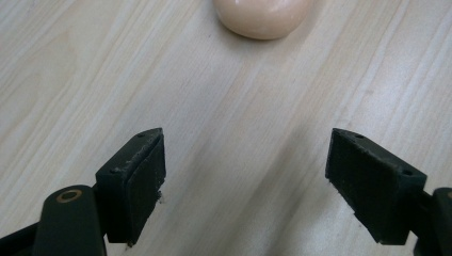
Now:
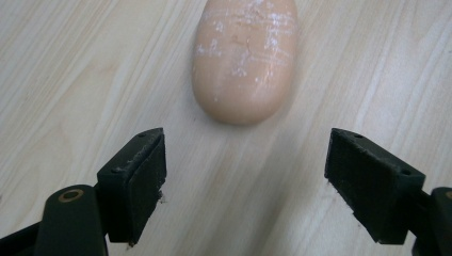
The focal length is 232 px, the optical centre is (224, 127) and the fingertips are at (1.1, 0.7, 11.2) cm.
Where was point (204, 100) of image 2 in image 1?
[223, 4]
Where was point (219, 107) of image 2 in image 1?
[239, 10]
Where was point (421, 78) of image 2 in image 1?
out of view
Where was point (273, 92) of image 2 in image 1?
out of view
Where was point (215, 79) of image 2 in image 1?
out of view
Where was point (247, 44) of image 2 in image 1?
out of view
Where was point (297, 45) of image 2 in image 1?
out of view
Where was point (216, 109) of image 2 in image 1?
[236, 13]
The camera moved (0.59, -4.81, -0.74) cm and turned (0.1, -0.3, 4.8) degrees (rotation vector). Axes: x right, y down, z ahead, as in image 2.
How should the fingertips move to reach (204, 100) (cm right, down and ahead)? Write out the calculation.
In image 1: (223, 4)
Lens distortion: small
Without the rotation = (223, 4) rotated by (-0.1, 0.3, -4.8) degrees = (214, 5)
Disparity in y = 5 - 100 = -95 px
Pixels from centre = 5 - 127 = -122 px
Depth = (focal length * move down - pixels from centre * move ahead) / disparity = (232 * (-4.81) - (-122) * (-0.74)) / (-95) = (-1115.92 - 90.28) / (-95) = -1206.2 / (-95) = 12.7 cm
Right of the camera = (x - centre x) * depth / focal length = (204 - 224) * 12.7 / 232 = -1.1 cm
Down from the camera = (y - centre y) * depth / focal length = (100 - 127) * 12.7 / 232 = -1.5 cm
Offset = (right, down, depth) - fingertips = (-1.1, -1.5, 12.7) - (1.1, 0.7, 11.2) = (-2.2, -2.2, 1.5) cm
Between the fingers? no
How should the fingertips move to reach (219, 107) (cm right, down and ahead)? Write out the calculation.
In image 1: (239, 10)
Lens distortion: small
Without the rotation = (239, 10) rotated by (-0.1, 0.3, -4.8) degrees = (230, 10)
Disparity in y = 10 - 107 = -97 px
Pixels from centre = 10 - 127 = -117 px
Depth = (focal length * move down - pixels from centre * move ahead) / disparity = (232 * (-4.81) - (-117) * (-0.74)) / (-97) = (-1115.92 - 86.58) / (-97) = -1202.5 / (-97) = 12.4 cm
Right of the camera = (x - centre x) * depth / focal length = (219 - 224) * 12.4 / 232 = -0.3 cm
Down from the camera = (y - centre y) * depth / focal length = (107 - 127) * 12.4 / 232 = -1.1 cm
Offset = (right, down, depth) - fingertips = (-0.3, -1.1, 12.4) - (1.1, 0.7, 11.2) = (-1.4, -1.8, 1.2) cm
Between the fingers? no
